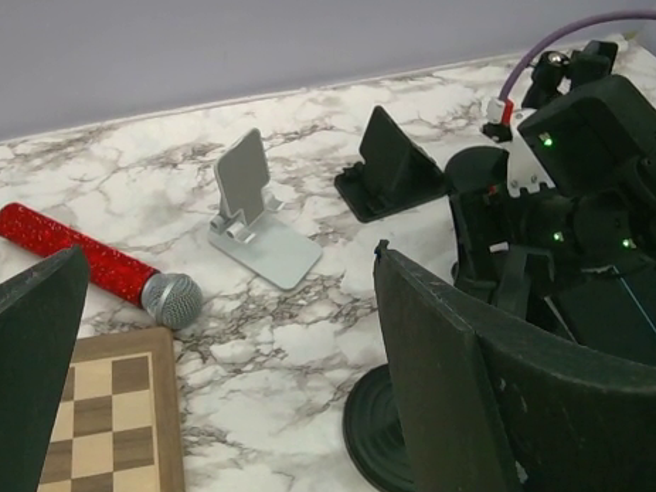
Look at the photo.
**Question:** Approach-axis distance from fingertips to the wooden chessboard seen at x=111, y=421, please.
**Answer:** 6cm

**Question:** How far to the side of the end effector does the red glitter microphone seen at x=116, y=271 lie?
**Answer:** left 12cm

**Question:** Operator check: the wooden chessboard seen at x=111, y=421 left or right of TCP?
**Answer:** left

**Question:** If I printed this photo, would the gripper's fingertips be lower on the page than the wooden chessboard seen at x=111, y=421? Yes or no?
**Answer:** no

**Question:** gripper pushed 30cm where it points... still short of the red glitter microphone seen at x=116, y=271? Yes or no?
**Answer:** no

